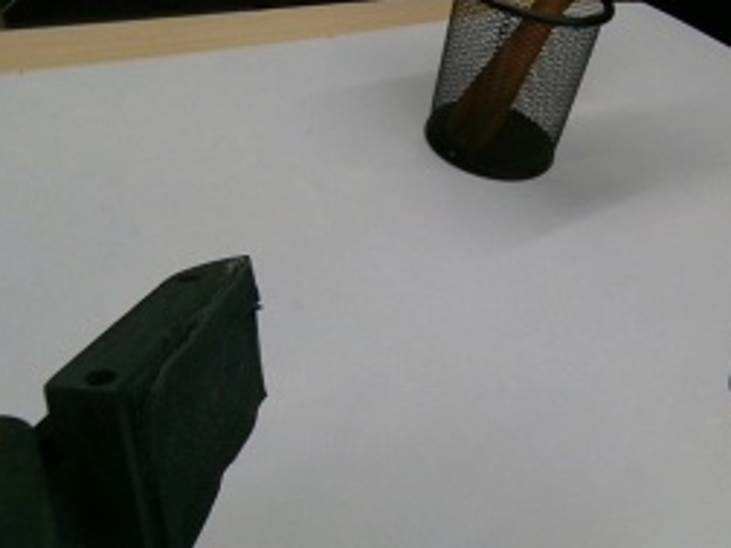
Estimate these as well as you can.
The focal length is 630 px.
Depth estimate for the spot at 21,94, please. I need it in metres.

0.372

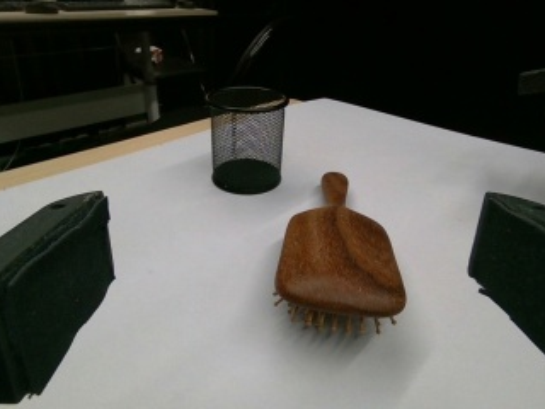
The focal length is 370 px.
Depth estimate for the spot at 528,372, please. I need it in metres.

0.238

